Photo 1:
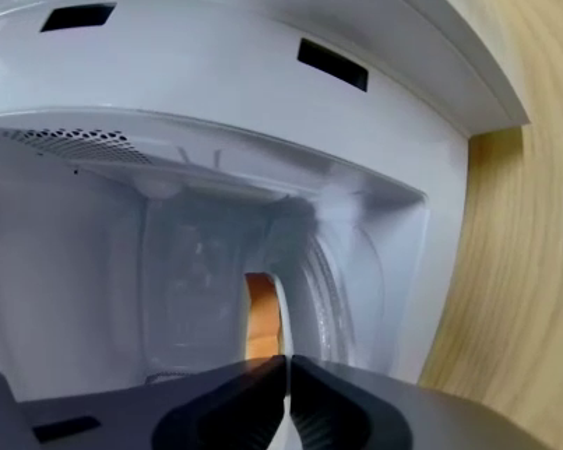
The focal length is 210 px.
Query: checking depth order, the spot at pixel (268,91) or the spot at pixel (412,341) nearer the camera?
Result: spot at pixel (268,91)
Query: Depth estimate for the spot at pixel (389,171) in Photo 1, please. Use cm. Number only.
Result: 6.7
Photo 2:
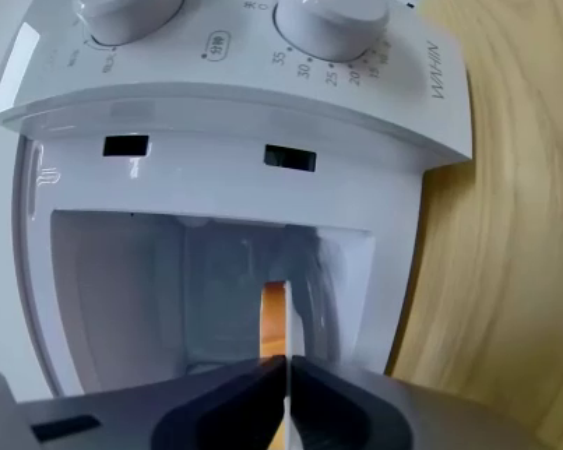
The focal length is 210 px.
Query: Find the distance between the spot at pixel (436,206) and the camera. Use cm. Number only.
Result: 11.9
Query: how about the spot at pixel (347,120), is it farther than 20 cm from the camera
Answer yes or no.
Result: no
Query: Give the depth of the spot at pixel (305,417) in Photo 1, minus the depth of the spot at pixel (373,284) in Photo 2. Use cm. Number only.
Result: -4.0
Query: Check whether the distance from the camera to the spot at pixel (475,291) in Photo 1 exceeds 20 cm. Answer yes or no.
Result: no
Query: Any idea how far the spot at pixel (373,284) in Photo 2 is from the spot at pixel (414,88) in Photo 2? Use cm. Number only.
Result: 10.1
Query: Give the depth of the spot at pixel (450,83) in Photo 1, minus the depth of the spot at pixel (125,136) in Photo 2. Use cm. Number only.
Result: -2.7
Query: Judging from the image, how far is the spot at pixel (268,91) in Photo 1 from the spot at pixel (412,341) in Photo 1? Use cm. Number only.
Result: 11.3
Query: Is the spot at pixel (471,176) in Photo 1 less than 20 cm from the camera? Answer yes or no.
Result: yes
